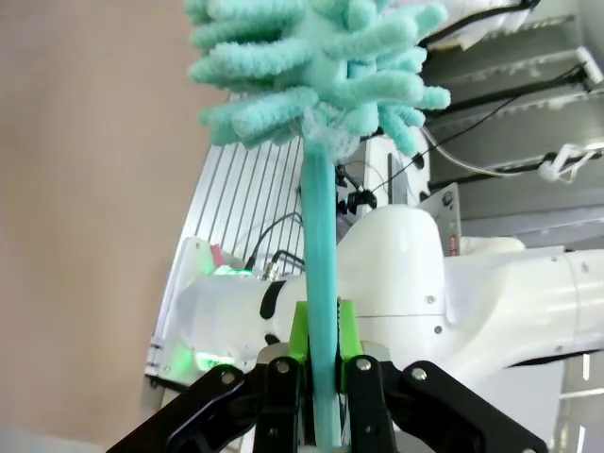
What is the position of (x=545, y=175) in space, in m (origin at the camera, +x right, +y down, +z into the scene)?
(1.004, -0.237, 1.158)

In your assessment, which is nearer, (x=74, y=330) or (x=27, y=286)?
(x=27, y=286)

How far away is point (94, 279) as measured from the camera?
0.985 feet

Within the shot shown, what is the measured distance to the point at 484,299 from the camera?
1.008 feet

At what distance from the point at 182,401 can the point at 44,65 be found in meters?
0.377

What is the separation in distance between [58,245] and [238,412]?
0.282 metres

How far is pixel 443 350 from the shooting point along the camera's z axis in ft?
1.020

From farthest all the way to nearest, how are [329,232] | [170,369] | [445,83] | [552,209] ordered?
[445,83] > [552,209] > [170,369] > [329,232]

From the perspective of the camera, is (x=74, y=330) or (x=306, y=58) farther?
(x=74, y=330)

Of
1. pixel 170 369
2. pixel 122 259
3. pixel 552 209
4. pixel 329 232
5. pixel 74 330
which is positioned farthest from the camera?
pixel 552 209

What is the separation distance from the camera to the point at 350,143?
97 mm

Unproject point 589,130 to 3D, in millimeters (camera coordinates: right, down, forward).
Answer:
(2588, -921, 2222)

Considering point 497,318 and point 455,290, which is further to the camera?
point 455,290

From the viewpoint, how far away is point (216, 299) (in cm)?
50.0

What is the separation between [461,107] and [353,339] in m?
0.603

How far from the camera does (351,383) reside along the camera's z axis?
9.6cm

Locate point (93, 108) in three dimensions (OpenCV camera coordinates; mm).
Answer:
(-234, -138, 314)

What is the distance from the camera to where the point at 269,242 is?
0.728m

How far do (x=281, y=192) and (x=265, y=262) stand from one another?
179mm

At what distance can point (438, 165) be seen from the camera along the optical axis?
10.012ft

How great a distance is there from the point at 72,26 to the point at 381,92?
411 millimetres

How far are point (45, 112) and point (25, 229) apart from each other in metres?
0.123

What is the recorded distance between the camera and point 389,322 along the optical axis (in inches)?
12.96
